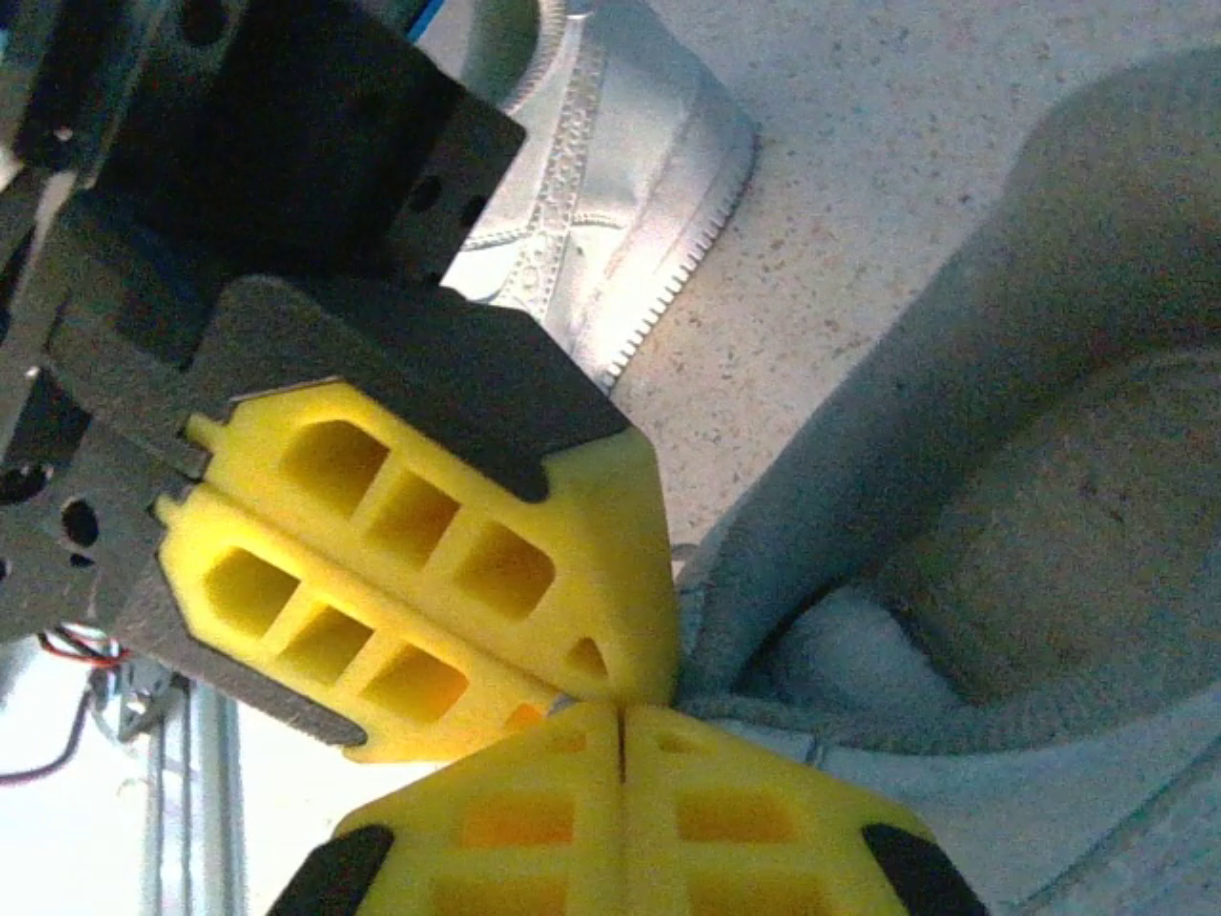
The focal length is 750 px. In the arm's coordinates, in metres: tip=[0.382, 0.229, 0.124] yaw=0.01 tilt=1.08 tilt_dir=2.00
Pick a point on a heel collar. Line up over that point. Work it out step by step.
Heel collar: pixel (1029, 556)
Spot straight below the gripper: (924, 792)
Offset right in the picture ≈ 0.038 m
Offset up in the picture ≈ 0.042 m
Picture right, in the arm's axes = (cos(yaw), sin(yaw)) = (cos(0.01), sin(0.01)) = (1.000, 0.010)
Picture up, in the arm's axes = (-sin(yaw), cos(yaw)) = (-0.010, 1.000)
Move = offset right × picture right + offset up × picture up = 0.038 × (1.000, 0.010) + 0.042 × (-0.010, 1.000) = (0.038, 0.042) m
Target = tip + move = (0.382, 0.229) + (0.038, 0.042) = (0.420, 0.271) m
Distance to move = √(0.038² + 0.042²) = 0.057 m
Lined up already (within 0.02 m)? 0.057 ≥ 0.02, so no
